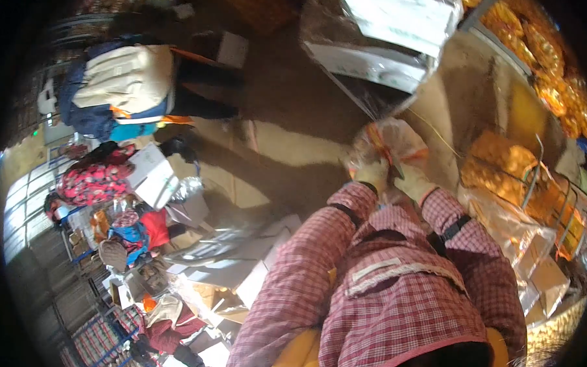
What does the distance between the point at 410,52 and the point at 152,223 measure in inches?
82.44

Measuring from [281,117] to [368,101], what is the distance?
592 millimetres

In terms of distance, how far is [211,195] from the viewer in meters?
1.633

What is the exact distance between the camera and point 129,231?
1126 millimetres

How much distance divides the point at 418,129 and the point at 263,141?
3.189 feet

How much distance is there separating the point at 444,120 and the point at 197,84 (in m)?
1.359

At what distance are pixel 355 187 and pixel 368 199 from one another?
0.133ft

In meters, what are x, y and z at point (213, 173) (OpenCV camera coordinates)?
(-0.670, -0.087, 1.585)

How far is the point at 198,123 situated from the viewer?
59.08 inches

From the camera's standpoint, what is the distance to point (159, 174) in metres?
1.022

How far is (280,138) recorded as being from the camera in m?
1.264

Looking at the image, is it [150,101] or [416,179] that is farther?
[150,101]

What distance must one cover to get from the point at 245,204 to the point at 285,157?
51.4 cm

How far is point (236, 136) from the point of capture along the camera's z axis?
139.0 cm

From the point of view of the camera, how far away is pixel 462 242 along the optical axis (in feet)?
0.882

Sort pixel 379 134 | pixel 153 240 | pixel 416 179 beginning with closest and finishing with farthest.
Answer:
pixel 416 179 < pixel 379 134 < pixel 153 240

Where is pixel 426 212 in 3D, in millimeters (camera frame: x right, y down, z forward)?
(296, 62, 371)

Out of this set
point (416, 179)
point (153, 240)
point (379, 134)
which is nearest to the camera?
point (416, 179)

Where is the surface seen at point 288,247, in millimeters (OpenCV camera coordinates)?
(-9, 103, 311)

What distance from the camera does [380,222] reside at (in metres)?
0.584

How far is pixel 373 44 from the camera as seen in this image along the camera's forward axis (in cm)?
46.6

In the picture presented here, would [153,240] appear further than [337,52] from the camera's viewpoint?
Yes
